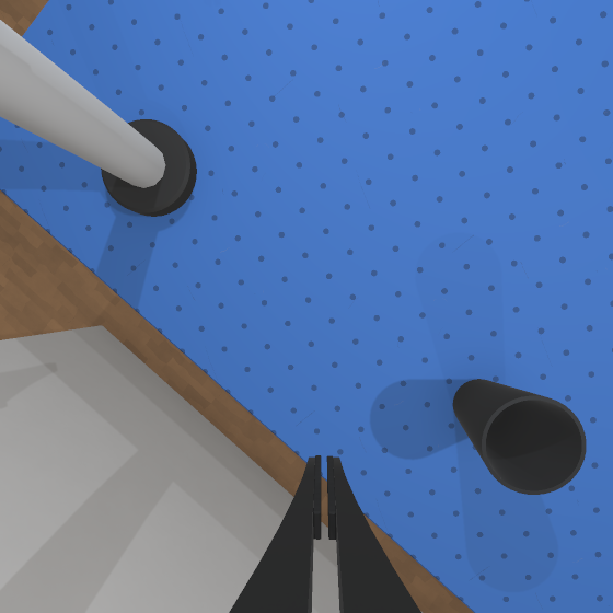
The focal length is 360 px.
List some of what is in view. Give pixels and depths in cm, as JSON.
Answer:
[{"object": "cup", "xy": [521, 436], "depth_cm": 31.5}]

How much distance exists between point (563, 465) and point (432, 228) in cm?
22.2

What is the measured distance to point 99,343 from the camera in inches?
36.80

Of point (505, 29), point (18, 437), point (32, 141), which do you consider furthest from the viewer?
point (18, 437)

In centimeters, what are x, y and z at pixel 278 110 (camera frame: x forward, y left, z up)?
(35.4, 2.8, 19.4)

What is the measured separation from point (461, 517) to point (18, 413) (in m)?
0.68

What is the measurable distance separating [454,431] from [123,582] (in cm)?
50.4

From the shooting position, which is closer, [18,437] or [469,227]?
[469,227]

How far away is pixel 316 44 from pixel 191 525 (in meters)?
0.77

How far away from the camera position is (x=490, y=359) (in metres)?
0.35

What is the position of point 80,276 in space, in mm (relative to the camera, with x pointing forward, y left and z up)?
(1014, 640, 85)

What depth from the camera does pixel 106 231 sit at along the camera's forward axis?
371mm

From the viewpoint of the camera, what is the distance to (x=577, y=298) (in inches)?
13.51

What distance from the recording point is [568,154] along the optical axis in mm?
338

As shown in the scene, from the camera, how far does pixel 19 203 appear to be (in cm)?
37.6

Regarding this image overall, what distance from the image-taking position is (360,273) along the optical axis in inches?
14.00

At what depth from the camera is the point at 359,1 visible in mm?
345

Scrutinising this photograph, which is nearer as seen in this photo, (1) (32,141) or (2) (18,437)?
(1) (32,141)
